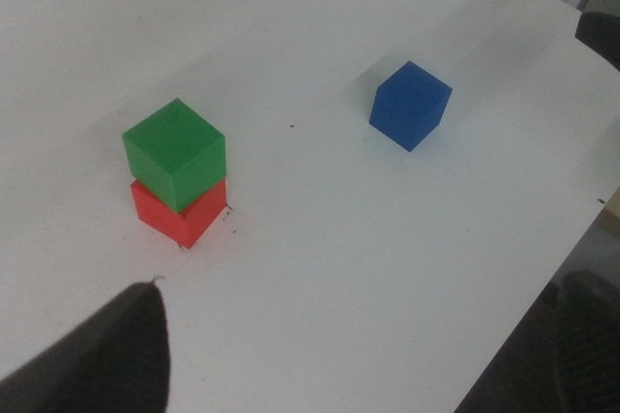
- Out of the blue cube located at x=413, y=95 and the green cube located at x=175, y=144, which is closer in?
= green cube
